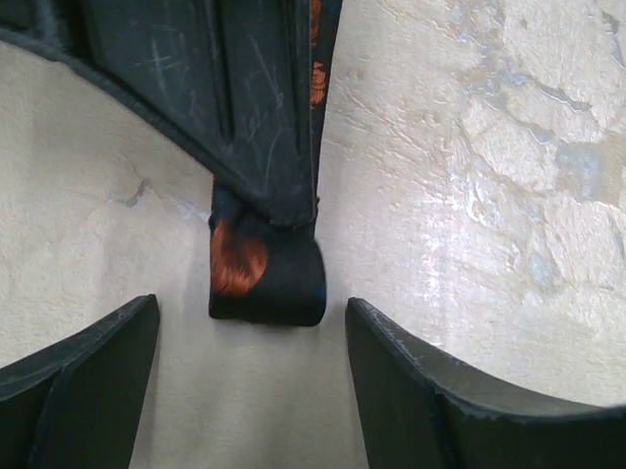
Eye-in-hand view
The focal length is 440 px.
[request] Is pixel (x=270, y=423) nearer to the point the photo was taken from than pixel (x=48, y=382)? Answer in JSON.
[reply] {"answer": false}
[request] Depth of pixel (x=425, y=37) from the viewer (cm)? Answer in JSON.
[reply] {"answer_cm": 18.6}
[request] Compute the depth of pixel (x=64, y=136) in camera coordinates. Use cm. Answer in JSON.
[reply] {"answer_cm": 16.1}
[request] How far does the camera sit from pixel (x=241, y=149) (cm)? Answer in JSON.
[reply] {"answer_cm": 12.5}
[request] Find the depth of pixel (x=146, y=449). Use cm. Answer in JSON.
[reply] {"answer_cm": 13.9}
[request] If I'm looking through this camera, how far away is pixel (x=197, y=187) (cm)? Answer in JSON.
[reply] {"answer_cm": 16.1}
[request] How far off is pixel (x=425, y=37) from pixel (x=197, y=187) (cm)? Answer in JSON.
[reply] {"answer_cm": 11.3}
